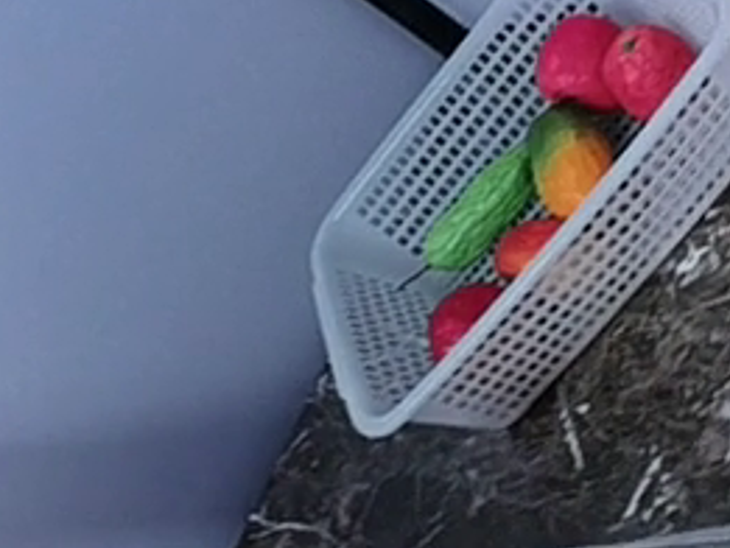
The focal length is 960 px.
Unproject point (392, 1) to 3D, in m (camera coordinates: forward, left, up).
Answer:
(0.965, -0.031, 0.281)

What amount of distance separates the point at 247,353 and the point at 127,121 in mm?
248

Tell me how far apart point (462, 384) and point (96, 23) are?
497 mm

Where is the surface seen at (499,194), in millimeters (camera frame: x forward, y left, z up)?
(719, -101, 59)

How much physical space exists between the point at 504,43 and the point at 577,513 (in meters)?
0.36

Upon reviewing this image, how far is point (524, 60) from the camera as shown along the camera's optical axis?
0.72 metres

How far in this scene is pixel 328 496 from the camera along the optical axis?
0.78 metres

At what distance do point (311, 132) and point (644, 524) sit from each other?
0.56 meters

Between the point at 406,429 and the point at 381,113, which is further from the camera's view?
the point at 381,113

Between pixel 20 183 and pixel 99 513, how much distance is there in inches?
12.19

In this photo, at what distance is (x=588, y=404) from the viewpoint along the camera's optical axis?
0.59 metres

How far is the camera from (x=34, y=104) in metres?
0.81

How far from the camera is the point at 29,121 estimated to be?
2.651ft

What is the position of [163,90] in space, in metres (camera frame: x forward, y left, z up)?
(0.870, 0.188, 0.170)

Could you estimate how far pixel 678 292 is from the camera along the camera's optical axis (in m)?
0.57

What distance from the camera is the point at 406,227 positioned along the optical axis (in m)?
0.78

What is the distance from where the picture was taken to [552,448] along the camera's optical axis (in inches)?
23.64

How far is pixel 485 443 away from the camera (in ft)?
2.16

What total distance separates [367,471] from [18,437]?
312 mm
